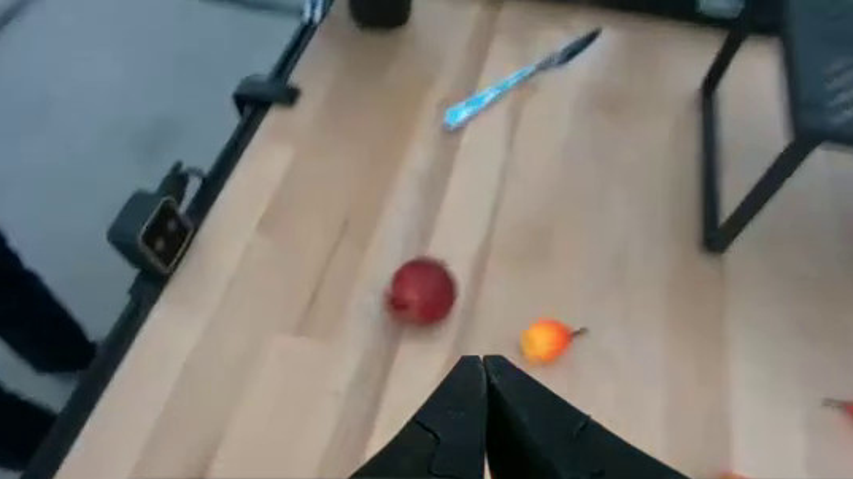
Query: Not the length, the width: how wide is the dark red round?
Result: about 4.6 cm
